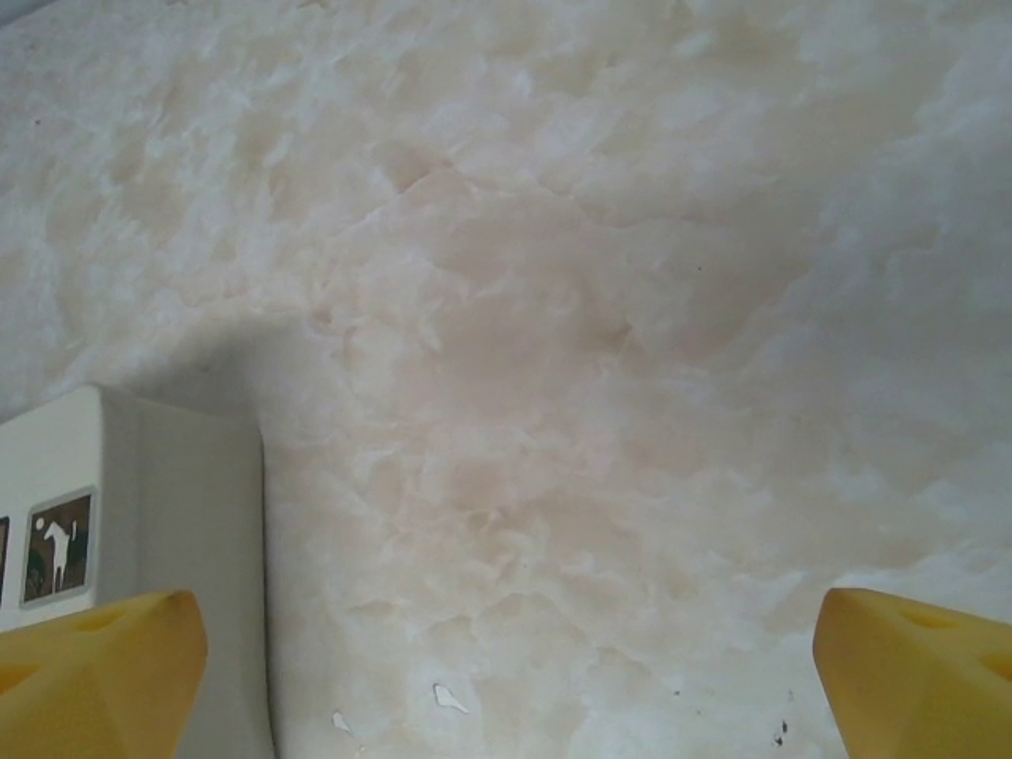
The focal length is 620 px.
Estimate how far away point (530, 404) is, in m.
0.252
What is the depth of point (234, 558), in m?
0.275
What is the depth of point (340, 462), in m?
0.287
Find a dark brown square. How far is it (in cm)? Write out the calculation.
Pixel: (57, 528)
Endpoints: (54, 594), (60, 504)
Size in the image = sqrt((60 - 54)^2 + (594 - 504)^2) = 90 px
Physical size: about 3.3 cm
Depth = focal length * physical size / size in the image = 620 * 3.3 / 90 = 22.7 cm
